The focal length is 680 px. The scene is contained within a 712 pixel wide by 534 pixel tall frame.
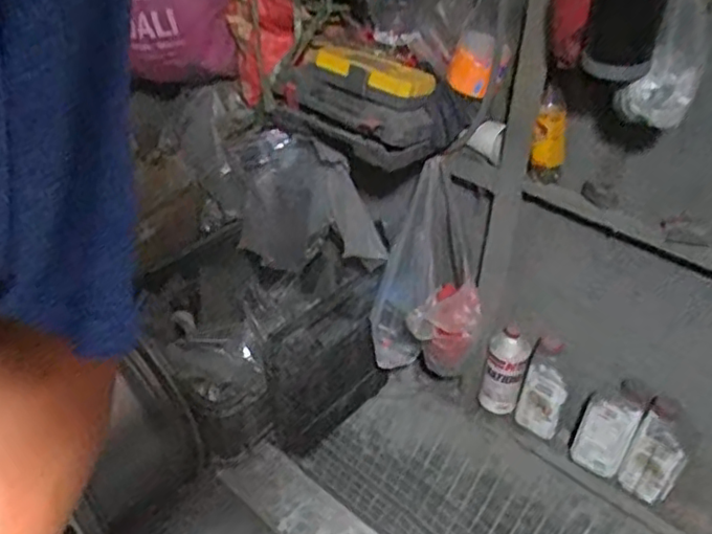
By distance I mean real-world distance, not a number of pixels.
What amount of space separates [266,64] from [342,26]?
0.158 meters

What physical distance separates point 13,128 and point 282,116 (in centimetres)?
99.4

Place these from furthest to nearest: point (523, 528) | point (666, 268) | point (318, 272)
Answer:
point (318, 272) > point (523, 528) > point (666, 268)

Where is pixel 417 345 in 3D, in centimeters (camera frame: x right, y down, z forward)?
(11.8, 15.1, 131.4)

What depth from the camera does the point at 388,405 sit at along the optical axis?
145.2 centimetres

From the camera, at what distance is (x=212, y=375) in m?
1.348

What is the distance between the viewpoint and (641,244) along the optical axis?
44.34 inches

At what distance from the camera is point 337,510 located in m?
1.287

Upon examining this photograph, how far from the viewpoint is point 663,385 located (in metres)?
1.290

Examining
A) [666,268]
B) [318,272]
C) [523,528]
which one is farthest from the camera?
[318,272]

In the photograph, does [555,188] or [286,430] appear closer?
[555,188]

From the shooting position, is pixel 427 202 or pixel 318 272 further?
pixel 318 272

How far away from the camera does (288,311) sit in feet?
4.849

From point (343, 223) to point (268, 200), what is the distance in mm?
153

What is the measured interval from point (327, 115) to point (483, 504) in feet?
2.526

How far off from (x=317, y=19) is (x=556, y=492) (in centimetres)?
101.2

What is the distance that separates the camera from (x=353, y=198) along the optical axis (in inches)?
50.35

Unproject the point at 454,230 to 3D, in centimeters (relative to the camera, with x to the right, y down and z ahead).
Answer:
(18.6, -6.8, 127.4)

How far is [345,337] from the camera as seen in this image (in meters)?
1.387

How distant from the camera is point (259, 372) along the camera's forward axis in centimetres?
135.3

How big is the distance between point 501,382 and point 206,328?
0.608 metres

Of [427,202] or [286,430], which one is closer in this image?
[427,202]

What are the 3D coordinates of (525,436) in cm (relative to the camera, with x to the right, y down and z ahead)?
(35.0, 35.0, 140.6)
